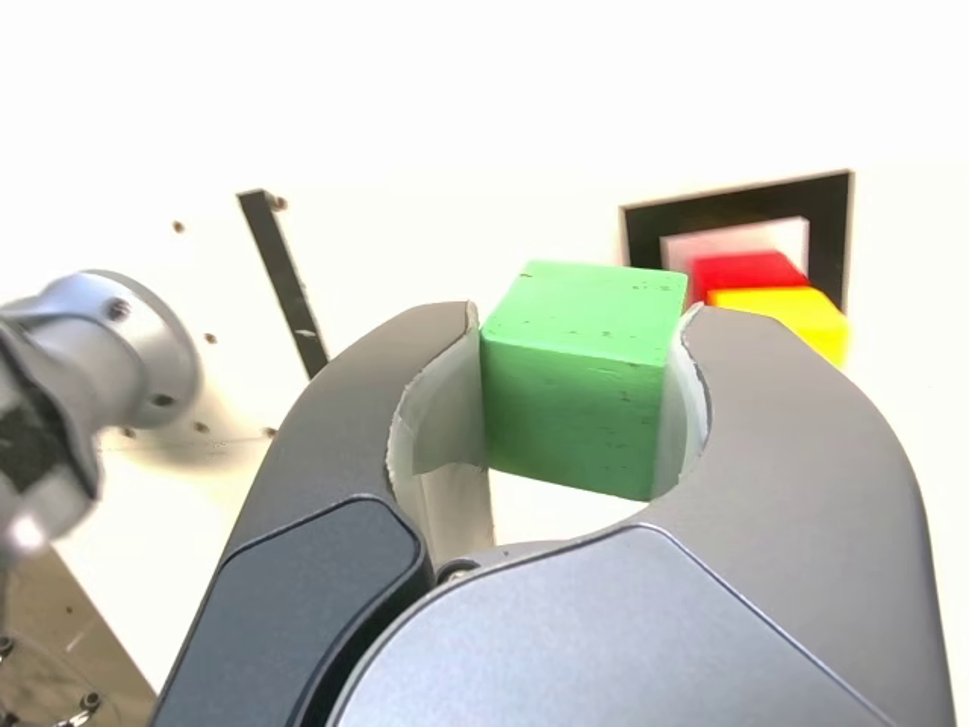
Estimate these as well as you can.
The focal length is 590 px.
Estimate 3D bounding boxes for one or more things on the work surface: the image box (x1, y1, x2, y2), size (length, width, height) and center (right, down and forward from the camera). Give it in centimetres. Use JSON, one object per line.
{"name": "red block", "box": [690, 251, 810, 304], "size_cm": [4.7, 1.2, 2.9], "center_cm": [11.5, -4.1, 26.5]}

